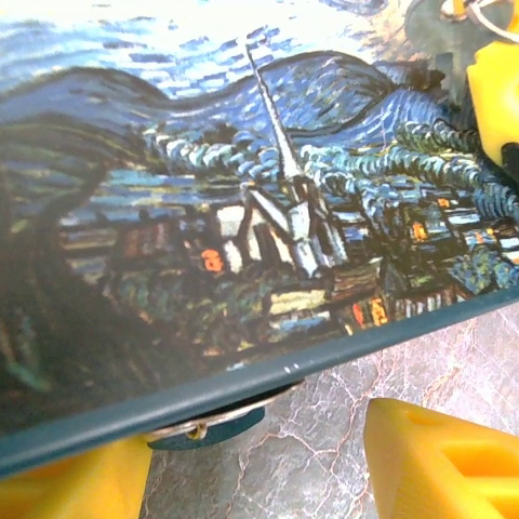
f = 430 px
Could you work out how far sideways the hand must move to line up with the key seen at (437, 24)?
Something like 3 centimeters right.
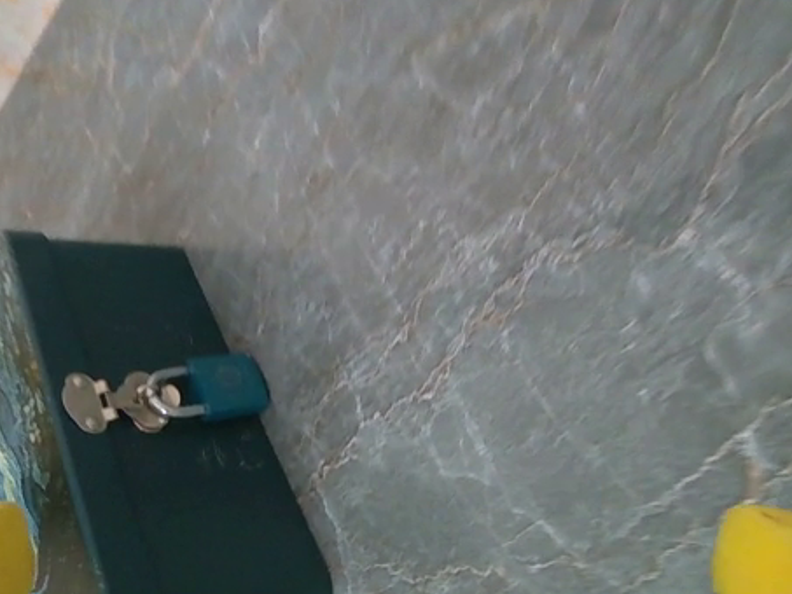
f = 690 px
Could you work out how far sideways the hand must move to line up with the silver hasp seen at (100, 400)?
Something like 9 centimeters left.
